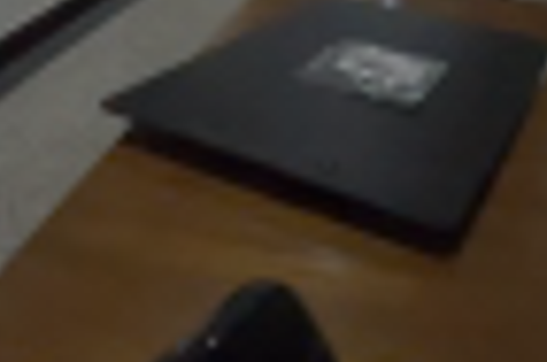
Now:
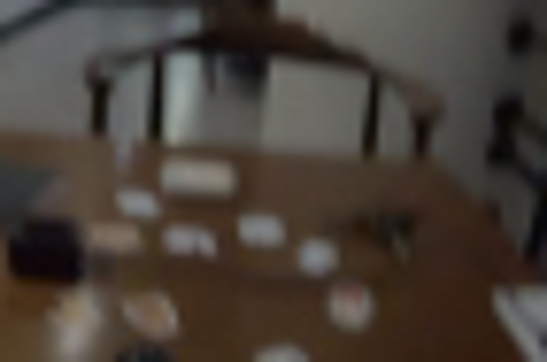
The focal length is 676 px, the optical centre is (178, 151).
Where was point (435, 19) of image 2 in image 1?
out of view
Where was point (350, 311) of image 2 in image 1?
out of view
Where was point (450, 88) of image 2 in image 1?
out of view
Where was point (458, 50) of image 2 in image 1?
out of view
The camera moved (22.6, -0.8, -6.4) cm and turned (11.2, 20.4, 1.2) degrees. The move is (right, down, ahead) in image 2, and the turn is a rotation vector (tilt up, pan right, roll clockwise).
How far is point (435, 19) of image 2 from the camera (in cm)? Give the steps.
In image 1: out of view, so can't triangulate
Depth ≈ 146.8 cm
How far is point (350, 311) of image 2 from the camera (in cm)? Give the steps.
In image 1: out of view, so can't triangulate
Depth ≈ 44.7 cm
